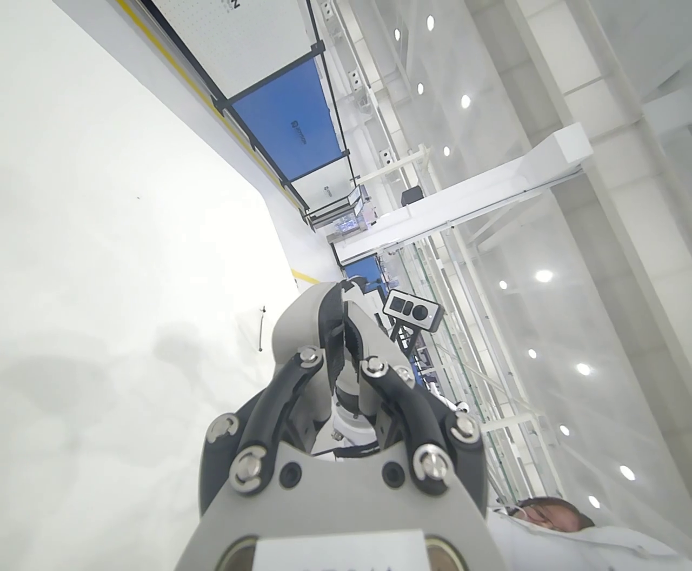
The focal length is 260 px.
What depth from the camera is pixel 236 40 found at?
1564mm

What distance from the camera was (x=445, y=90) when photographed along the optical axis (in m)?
3.501

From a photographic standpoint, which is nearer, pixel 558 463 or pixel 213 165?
pixel 213 165

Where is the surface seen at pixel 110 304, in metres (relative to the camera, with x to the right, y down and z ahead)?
(-0.205, 0.001, 0.214)

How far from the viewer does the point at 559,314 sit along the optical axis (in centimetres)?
315.5

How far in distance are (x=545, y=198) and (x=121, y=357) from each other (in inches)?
154.92

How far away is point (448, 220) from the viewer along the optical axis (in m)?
3.162

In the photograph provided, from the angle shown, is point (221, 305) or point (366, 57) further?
point (366, 57)

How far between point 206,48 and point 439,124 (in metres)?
3.639

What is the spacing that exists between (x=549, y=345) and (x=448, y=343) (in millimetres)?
1719

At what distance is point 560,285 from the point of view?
2.998 meters

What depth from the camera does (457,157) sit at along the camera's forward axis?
12.514 ft

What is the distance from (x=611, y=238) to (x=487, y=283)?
202.3cm

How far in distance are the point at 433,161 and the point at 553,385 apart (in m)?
4.123

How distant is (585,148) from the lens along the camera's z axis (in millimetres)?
2071

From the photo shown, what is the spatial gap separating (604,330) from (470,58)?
357.8 cm

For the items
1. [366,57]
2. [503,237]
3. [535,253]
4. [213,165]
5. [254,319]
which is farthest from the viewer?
[366,57]

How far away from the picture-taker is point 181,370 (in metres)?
0.256

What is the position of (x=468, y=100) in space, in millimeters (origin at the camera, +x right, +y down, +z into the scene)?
(1702, -2705, 3216)

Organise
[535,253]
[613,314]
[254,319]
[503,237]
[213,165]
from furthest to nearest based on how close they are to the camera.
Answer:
[503,237] > [535,253] > [613,314] > [213,165] > [254,319]

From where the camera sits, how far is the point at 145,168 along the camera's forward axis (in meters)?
0.307

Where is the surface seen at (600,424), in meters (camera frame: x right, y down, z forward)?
(3.301, 1.535, 2.971)

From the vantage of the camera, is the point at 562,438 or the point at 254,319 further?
the point at 562,438
